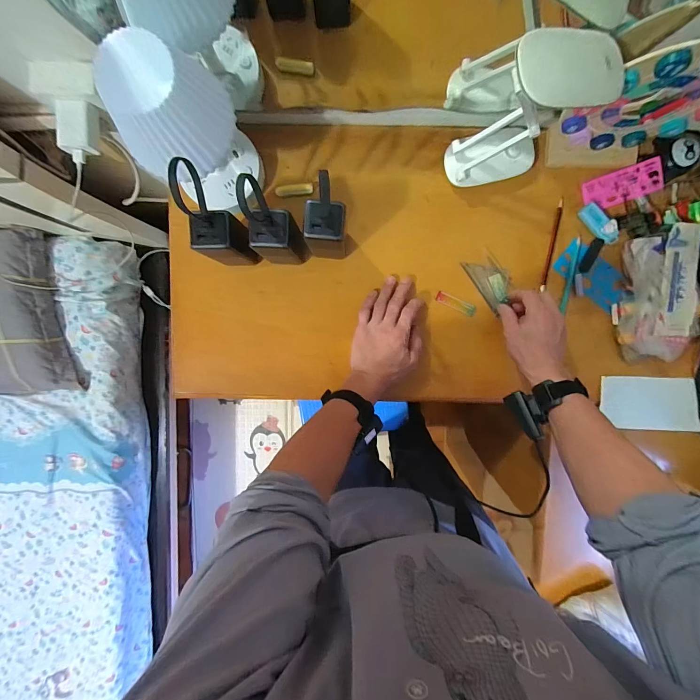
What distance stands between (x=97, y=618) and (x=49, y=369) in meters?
0.734

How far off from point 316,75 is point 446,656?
72.3cm

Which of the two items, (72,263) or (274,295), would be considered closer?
(274,295)

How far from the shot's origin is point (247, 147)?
50.8cm

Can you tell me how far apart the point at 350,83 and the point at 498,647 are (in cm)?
70.9

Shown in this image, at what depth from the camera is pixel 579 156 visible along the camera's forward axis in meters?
0.541

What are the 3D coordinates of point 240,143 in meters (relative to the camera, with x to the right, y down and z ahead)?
(-0.166, -0.312, 0.502)

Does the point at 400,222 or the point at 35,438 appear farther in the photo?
the point at 35,438

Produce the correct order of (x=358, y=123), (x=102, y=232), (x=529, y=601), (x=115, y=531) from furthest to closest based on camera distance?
(x=115, y=531) → (x=102, y=232) → (x=358, y=123) → (x=529, y=601)

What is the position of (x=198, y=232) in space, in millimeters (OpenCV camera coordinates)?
(-193, -149, 422)

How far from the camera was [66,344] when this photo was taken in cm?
86.2

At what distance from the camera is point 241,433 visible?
1.361 metres

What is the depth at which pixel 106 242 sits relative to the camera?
2.943ft

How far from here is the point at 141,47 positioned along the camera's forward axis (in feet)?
1.032

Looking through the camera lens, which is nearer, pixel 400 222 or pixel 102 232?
pixel 400 222

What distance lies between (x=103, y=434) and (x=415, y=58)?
3.571 feet

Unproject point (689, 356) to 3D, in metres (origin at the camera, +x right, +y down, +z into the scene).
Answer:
(0.568, 0.011, 0.557)

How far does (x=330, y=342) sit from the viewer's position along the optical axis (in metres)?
0.560

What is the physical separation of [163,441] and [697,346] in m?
1.286

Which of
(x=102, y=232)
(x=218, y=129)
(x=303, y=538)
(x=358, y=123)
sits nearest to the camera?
(x=303, y=538)

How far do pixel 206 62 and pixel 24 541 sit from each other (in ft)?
4.102

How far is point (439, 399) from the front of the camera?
0.581m

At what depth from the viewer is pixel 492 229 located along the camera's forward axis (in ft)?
1.806
